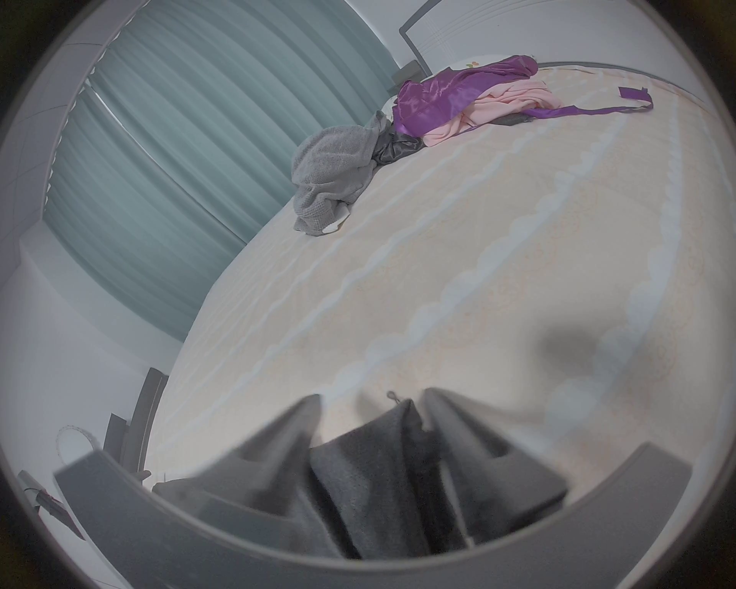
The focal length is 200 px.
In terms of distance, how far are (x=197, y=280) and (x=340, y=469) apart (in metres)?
2.05

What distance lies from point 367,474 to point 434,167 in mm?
281

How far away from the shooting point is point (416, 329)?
0.11m

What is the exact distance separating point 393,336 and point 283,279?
0.717 ft

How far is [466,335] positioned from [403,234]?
0.11 m

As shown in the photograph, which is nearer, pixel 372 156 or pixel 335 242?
pixel 335 242

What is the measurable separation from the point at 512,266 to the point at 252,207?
63.24 inches

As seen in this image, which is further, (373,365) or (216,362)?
(216,362)

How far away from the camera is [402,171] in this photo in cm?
26.0

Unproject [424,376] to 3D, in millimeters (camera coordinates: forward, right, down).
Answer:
(90, 27, 39)

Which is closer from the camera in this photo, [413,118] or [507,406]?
[507,406]

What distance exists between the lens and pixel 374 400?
0.317ft

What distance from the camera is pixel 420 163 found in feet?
0.79

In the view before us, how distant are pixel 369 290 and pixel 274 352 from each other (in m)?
0.12

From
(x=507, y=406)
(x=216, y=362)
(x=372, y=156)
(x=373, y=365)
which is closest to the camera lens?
(x=507, y=406)

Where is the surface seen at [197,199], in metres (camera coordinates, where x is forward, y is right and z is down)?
(1.080, -1.240, -0.693)

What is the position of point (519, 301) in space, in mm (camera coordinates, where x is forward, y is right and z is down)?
(80, 72, 3)

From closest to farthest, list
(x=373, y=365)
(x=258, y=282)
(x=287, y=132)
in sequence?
(x=373, y=365), (x=258, y=282), (x=287, y=132)

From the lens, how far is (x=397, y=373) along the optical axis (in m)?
0.10

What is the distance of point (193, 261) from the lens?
133.0 centimetres

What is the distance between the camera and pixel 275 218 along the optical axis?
2.942ft

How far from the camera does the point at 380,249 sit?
6.77 inches

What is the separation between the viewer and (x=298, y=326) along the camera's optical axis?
0.591ft
